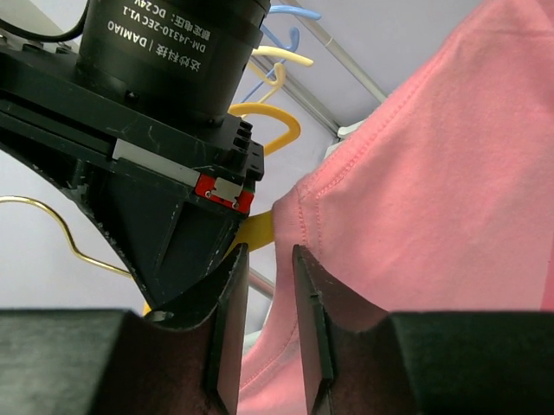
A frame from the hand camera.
Give the lateral move that would center the gripper on the cloth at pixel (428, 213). Give it in centimeters.
Answer: Right 7.5 cm
What forward distance along the tool axis separates the fingertips from the cloth in centimeters?
Answer: 2.4 cm
